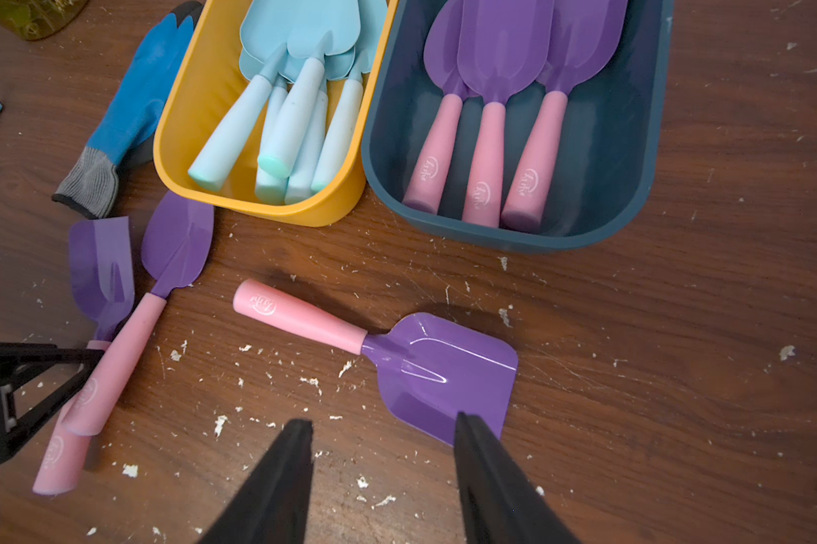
- What is the remaining forward travel for the fingers to reach the pale aqua shovel @ (324, 34)?
- About 0.276 m.
- quick check: the dark teal plastic tub @ (614, 112) left or right of the tool tip
- Right, no doubt.
- In which direction and by how much should the end effector translate sideways to align with the yellow plastic tub @ (208, 88)?
- Approximately 0.144 m left.
- What's the camera depth reading for the dark teal plastic tub @ (614, 112)?
- 0.237 m, roughly.
- what in-plane offset gets the end effector aligned with the pale aqua shovel @ (324, 34) in the wrist cam view
- I'd say 0.044 m left and 0.112 m up.
- Teleop check — nudging the hand 0.4 m forward, would it still be short of the yellow plastic tub @ (208, 88)?
- no
